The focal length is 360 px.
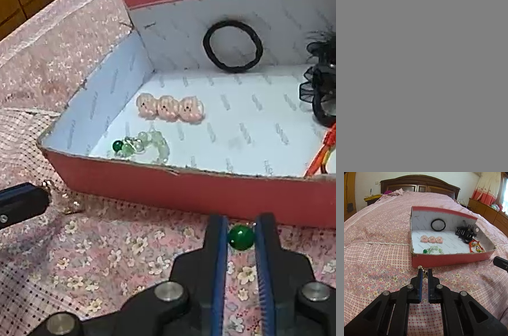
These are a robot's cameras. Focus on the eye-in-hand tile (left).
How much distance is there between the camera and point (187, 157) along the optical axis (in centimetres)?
25.1

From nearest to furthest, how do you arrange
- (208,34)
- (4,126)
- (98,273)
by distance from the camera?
(98,273) < (208,34) < (4,126)

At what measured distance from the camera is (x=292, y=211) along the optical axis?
0.550 ft

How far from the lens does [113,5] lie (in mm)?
610

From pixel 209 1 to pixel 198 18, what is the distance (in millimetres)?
22

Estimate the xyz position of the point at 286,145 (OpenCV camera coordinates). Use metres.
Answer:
(0.077, -0.014, 0.222)

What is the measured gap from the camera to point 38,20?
0.739 m

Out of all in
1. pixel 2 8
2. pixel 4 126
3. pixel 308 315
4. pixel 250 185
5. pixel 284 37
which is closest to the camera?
pixel 308 315

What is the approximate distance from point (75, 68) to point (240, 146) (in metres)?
0.286

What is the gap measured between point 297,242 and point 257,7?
0.188 meters

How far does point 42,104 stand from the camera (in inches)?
15.65

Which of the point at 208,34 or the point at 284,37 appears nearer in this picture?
the point at 284,37

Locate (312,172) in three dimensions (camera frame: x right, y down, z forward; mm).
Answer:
(85, 4, 198)

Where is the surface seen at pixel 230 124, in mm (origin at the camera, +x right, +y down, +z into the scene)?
(46, -31, 256)

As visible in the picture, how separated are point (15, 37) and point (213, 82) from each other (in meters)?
0.614

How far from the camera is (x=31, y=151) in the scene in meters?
0.329

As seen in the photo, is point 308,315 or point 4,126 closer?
point 308,315

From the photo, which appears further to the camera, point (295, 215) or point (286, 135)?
point (286, 135)

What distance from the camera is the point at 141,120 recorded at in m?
0.305

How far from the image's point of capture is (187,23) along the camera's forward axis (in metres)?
0.303

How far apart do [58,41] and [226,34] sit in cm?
37.4

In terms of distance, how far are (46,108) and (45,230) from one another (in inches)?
7.14

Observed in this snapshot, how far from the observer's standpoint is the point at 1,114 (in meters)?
0.418
